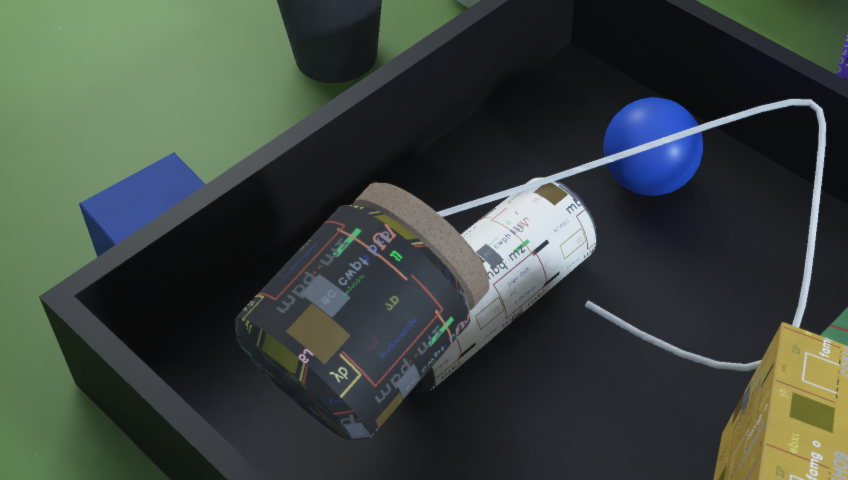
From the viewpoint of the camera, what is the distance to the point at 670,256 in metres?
0.711

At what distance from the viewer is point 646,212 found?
2.408 ft

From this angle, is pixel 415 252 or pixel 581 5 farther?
pixel 581 5

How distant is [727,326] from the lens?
67.8 cm

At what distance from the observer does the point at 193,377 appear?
66.6 cm

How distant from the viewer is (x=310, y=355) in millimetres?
531

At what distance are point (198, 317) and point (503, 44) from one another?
25.2 centimetres

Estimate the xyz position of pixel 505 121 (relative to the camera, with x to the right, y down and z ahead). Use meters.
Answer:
(0.051, -0.074, 0.787)

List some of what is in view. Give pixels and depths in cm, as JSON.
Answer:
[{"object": "jar", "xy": [364, 309], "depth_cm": 53.9}]

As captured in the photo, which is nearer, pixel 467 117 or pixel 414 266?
pixel 414 266

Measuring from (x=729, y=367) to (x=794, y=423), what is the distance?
108 millimetres

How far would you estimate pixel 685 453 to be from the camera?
62.7cm

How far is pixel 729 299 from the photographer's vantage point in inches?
27.17

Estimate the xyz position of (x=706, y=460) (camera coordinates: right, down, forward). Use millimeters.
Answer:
(140, 109, 624)

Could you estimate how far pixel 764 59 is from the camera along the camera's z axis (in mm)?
717

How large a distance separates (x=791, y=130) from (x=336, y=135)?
26.5 centimetres

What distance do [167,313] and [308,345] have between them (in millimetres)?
168

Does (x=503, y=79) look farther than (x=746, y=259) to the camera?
Yes
